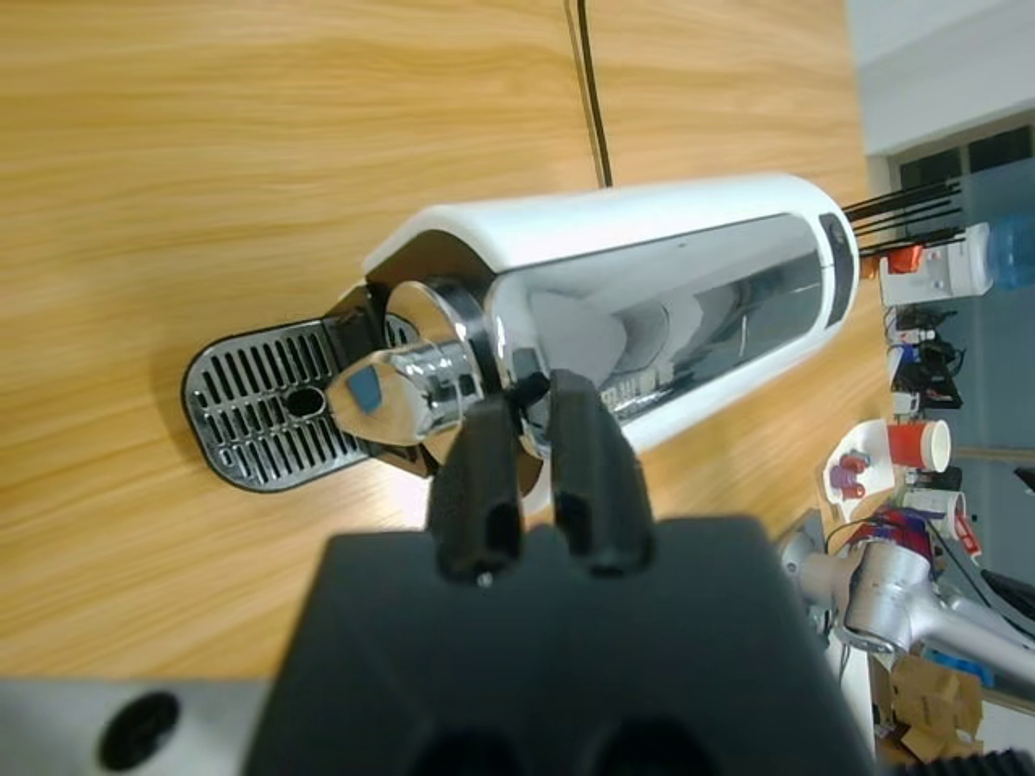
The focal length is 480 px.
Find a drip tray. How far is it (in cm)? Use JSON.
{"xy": [256, 411], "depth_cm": 24.7}
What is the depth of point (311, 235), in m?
0.28
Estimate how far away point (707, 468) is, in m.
0.53
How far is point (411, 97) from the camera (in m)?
0.31
